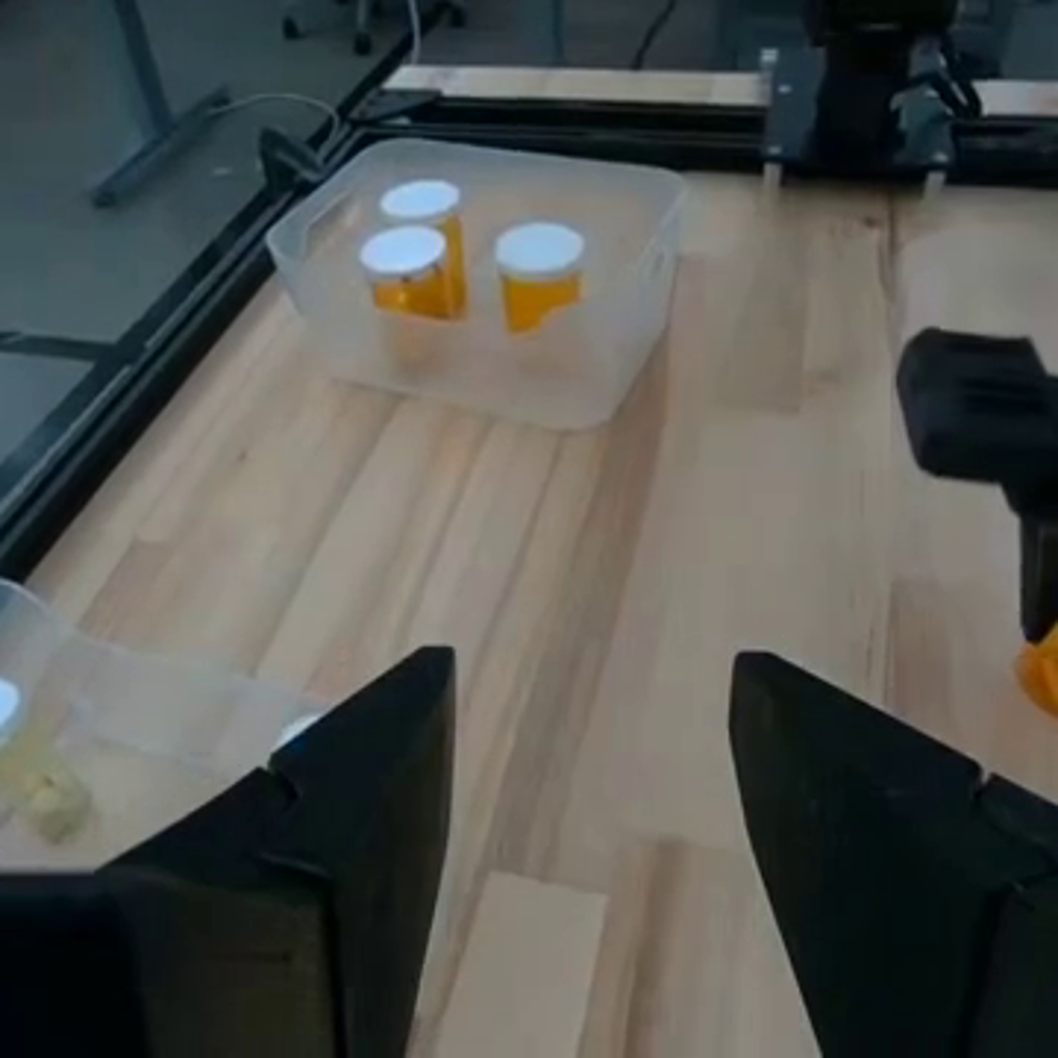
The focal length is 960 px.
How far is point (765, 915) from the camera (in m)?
0.315
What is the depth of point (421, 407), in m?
0.512
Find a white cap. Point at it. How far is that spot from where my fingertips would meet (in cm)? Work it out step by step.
Where the fingertips would meet: pixel (612, 704), depth ≈ 11.0 cm
White cap: pixel (539, 248), depth ≈ 47.9 cm
Forward = object depth − fingertip depth = 47.9 − 11.0 = 36.9 cm
Right of the fingertips ≈ -0.3 cm
Down from the fingertips ≈ -16.5 cm
Straight-line distance = √(forward² + right² + down²) = √(36.9² + (-0.3)² + (-16.5)²) = 40.4 cm
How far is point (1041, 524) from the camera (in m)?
0.269
